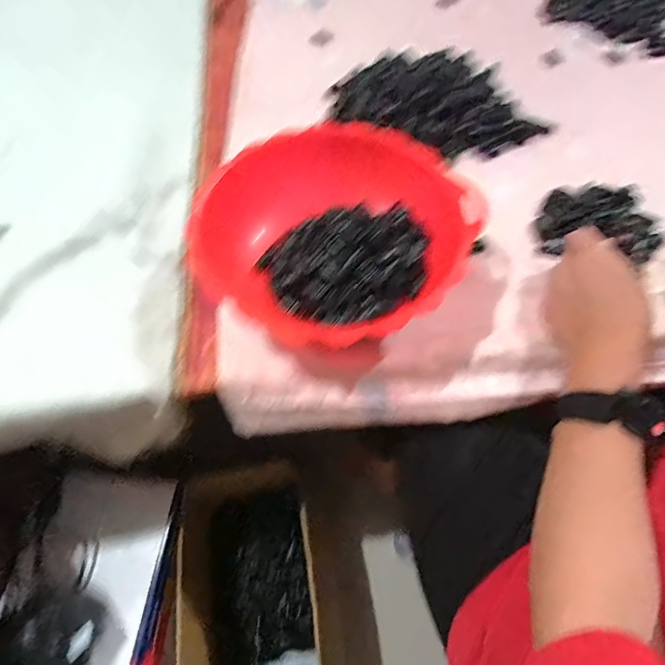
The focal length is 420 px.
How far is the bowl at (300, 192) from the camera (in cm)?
42.0
